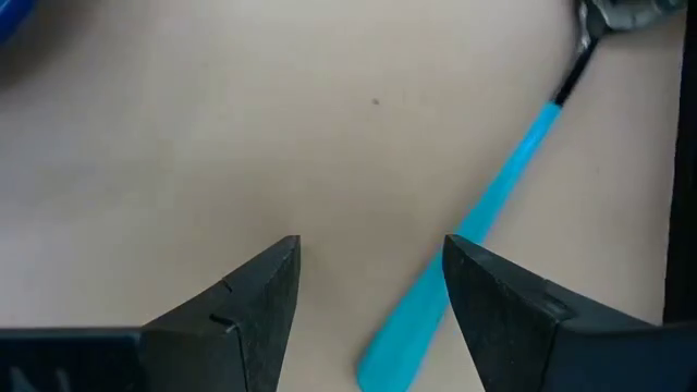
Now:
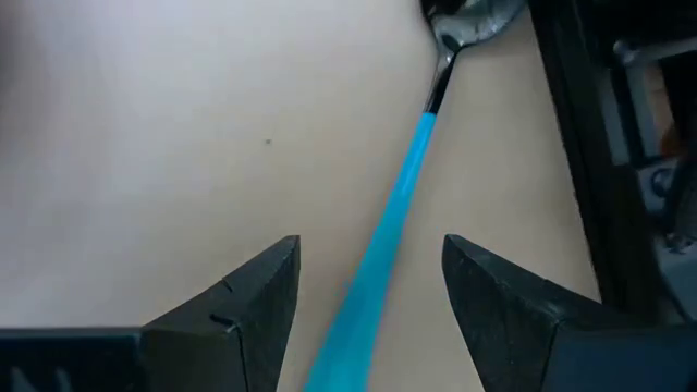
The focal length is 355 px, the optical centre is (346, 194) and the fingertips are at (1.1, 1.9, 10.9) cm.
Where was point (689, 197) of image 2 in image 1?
out of view
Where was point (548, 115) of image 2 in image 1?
[670, 123]
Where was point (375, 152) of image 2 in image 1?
[487, 136]
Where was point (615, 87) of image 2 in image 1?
out of view
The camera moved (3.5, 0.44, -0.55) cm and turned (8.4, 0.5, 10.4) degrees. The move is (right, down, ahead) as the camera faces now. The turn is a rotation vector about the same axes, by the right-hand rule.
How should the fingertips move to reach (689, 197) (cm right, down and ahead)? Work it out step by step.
Match in image 1: out of view, so can't triangulate
Estimated depth ≈ 11.4 cm
Right of the camera ≈ 11.2 cm
Down from the camera ≈ 0.1 cm
Offset = (right, down, depth) - fingertips = (11.2, 0.1, 11.4) - (1.1, 1.9, 10.9) = (10.1, -1.8, 0.5) cm
Between the fingers? no
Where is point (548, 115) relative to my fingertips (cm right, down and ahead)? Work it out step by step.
Match in image 1: (670, 123)
Lens distortion: small
Corrected for the turn = (670, 123) rotated by (-8.4, -0.5, -10.4) degrees = (642, 121)
Shift in x = 642 - 548 = 94 px
Pixels from centre = 642 - 346 = 296 px
Depth = (focal length · move right - pixels from centre · move ahead) / shift = (355 · 3.5 - 296 · (-0.55)) / 94 = (1242.5 - (-162.8)) / 94 = 1405.3 / 94 = 14.9 cm
Right of the camera = (x - centre x) · depth / focal length = (548 - 346) · 14.9 / 355 = 8.5 cm
Down from the camera = (y - centre y) · depth / focal length = (115 - 194) · 14.9 / 355 = -3.3 cm
Offset = (right, down, depth) - fingertips = (8.5, -3.3, 14.9) - (1.1, 1.9, 10.9) = (7.4, -5.2, 4.0) cm
Between the fingers? no
